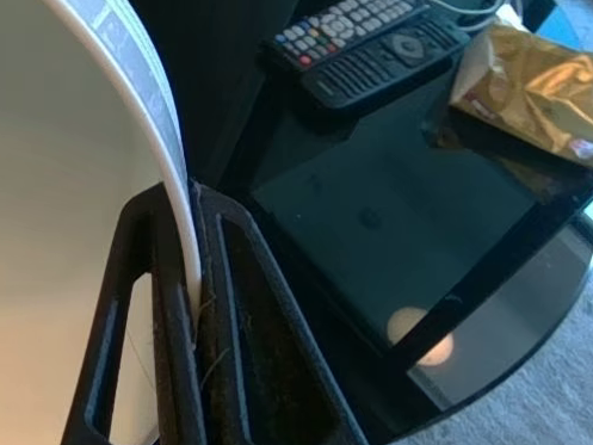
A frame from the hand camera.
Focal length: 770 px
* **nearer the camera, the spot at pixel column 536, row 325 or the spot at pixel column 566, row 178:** spot at pixel column 536, row 325
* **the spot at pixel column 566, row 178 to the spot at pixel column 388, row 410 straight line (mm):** 312
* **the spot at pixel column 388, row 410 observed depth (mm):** 520
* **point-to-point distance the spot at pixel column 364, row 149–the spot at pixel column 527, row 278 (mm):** 160
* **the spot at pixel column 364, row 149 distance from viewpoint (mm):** 671
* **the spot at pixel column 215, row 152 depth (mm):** 610
